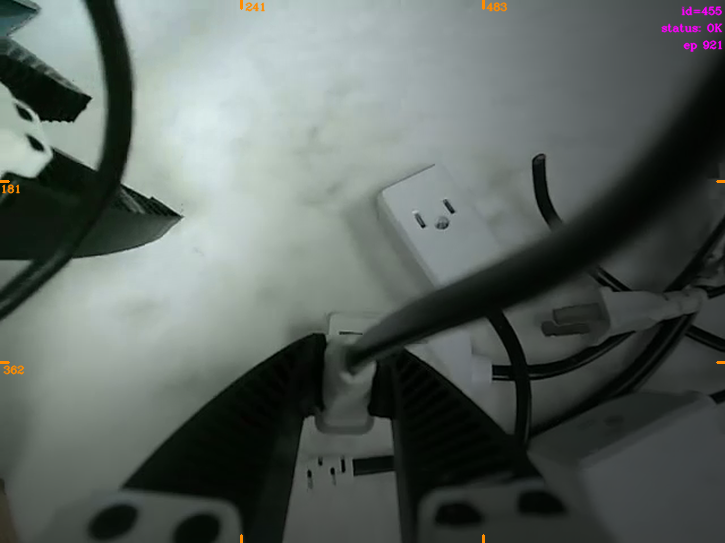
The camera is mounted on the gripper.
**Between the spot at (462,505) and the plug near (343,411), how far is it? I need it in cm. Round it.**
5 cm

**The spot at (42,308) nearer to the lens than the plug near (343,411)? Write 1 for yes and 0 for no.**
0

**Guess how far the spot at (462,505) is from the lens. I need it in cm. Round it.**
8 cm

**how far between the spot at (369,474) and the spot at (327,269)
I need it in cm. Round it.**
7 cm

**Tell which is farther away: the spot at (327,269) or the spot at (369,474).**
The spot at (327,269)

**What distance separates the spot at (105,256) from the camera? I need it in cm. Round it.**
20 cm

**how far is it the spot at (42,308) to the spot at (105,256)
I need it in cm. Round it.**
3 cm

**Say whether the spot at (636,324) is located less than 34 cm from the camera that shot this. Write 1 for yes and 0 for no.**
1

